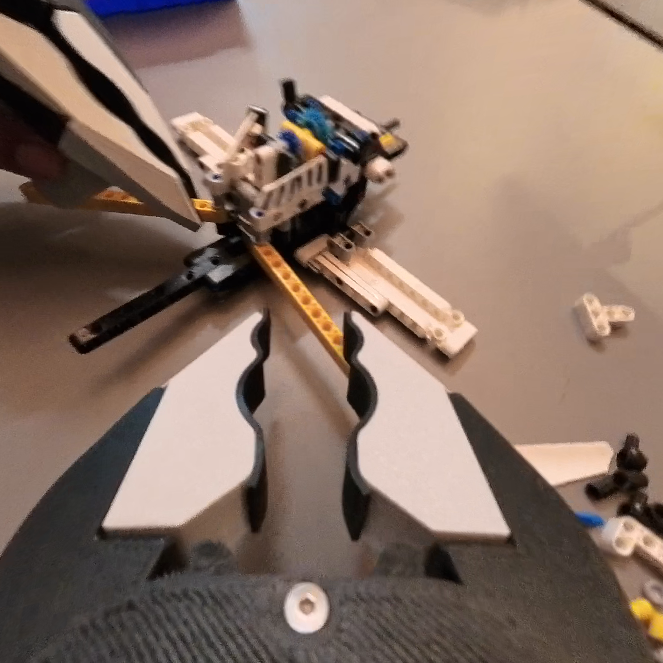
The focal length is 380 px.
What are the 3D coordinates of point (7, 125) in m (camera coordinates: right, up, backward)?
(-0.133, 0.083, -0.149)

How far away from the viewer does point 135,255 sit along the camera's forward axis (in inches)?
8.35

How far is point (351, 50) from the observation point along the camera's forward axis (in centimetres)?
32.1

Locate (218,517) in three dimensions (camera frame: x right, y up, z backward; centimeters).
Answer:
(-2.0, -3.3, -6.4)

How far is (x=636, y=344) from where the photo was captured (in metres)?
0.207

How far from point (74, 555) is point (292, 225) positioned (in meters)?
0.166

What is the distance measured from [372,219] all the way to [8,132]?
0.180 metres

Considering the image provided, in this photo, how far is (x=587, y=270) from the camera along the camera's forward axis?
229mm

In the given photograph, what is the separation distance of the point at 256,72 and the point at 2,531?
0.333 metres

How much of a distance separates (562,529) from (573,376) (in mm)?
155

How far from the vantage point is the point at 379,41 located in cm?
32.9

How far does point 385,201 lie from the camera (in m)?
0.244

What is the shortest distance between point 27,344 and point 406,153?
10.11 inches

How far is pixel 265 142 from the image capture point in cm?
17.9

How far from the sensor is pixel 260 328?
0.119m

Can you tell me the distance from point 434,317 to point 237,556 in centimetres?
14.5

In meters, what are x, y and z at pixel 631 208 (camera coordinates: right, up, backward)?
(0.188, 0.076, -0.254)

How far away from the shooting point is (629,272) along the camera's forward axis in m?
0.230
